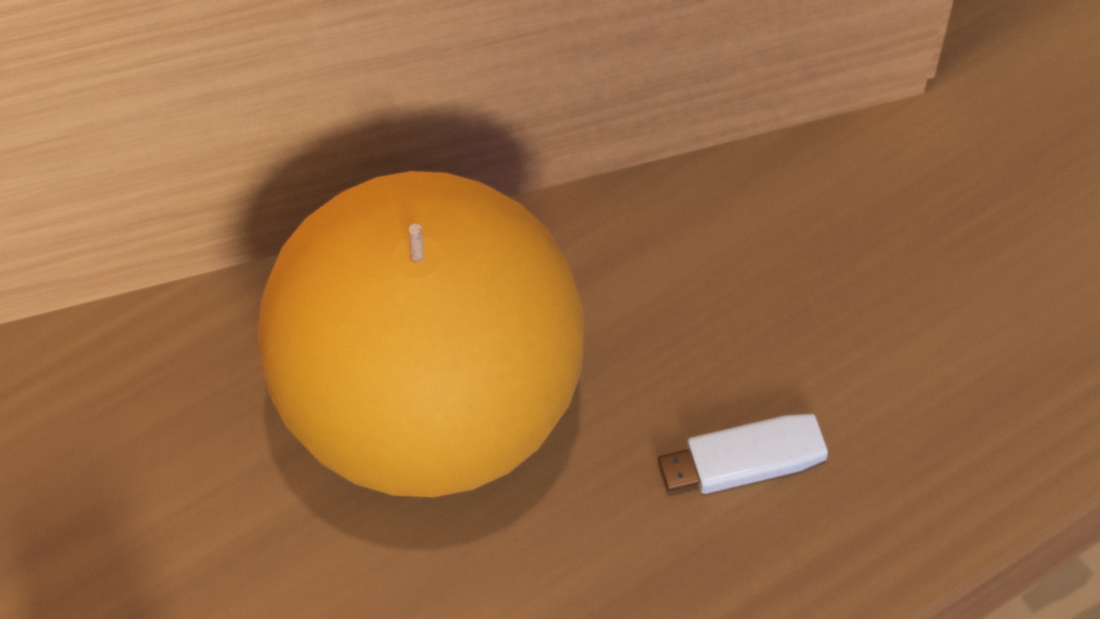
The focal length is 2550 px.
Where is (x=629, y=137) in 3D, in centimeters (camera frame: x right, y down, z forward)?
(1.8, -3.8, 57.0)

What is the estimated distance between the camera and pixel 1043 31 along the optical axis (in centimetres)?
60.1

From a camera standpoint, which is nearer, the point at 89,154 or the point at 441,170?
the point at 89,154

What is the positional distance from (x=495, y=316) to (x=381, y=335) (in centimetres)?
2.2

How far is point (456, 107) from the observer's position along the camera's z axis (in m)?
0.539

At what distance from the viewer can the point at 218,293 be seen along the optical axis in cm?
56.3

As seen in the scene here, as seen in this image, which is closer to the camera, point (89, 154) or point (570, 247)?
point (89, 154)

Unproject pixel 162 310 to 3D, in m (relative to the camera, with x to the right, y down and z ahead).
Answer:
(-0.085, 0.000, 0.560)

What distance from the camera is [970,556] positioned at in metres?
0.533

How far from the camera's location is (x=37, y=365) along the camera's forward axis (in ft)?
1.814

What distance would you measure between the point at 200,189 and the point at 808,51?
136 millimetres

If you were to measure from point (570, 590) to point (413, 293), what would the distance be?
7.7 cm

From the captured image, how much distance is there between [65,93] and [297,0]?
0.049 meters

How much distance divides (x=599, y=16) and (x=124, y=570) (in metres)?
0.151

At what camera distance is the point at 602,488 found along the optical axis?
540 mm

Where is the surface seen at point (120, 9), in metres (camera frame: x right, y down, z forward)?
(-0.080, -0.056, 0.478)

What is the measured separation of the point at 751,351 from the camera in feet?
1.827

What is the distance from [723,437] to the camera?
21.27 inches

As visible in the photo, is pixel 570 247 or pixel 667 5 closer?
pixel 667 5

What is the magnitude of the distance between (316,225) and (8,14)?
76mm

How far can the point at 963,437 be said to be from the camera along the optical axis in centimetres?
54.7
